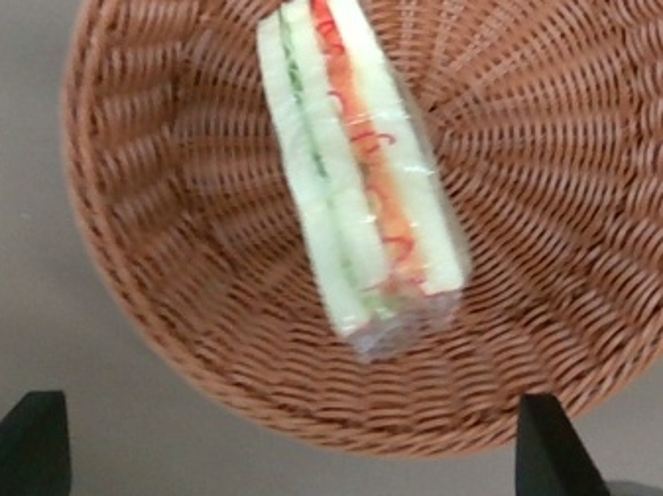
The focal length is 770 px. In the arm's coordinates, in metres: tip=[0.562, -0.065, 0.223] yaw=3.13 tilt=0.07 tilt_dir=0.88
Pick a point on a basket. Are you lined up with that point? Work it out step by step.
Basket: at (587, 69)
Going straight down, the gripper lands at: (333, 238)
Error right in the image ≈ 0.110 m
Error up in the image ≈ 0.050 m
Image right, in the arm's axes = (cos(yaw), sin(yaw)) = (cos(3.13), sin(3.13)) = (-1.000, 0.012)
Image up, in the arm's axes = (-sin(yaw), cos(yaw)) = (-0.012, -1.000)
Move = error right · image right + error up · image up = 0.110 · (-1.000, 0.012) + 0.050 · (-0.012, -1.000) = (-0.111, -0.049) m
Goal = tip + move = (0.562, -0.065) + (-0.111, -0.049) = (0.451, -0.114) m
Distance to move = √((-0.111)² + (-0.049)²) = 0.121 m
Lined up (within 0.02 m)? 0.121 ≥ 0.02, so no
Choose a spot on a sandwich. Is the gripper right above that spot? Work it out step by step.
Sandwich: at (361, 160)
Going straight down, the gripper lands at: (333, 238)
Error right in the image ≈ 0.010 m
Error up in the image ≈ 0.026 m
Image right, in the arm's axes = (cos(yaw), sin(yaw)) = (cos(3.13), sin(3.13)) = (-1.000, 0.012)
Image up, in the arm's axes = (-sin(yaw), cos(yaw)) = (-0.012, -1.000)
Move = error right · image right + error up · image up = 0.010 · (-1.000, 0.012) + 0.026 · (-0.012, -1.000) = (-0.010, -0.026) m
Goal = tip + move = (0.562, -0.065) + (-0.010, -0.026) = (0.552, -0.091) m
Distance to move = √((-0.010)² + (-0.026)²) = 0.028 m
Lined up (within 0.02 m)? 0.028 ≥ 0.02, so no
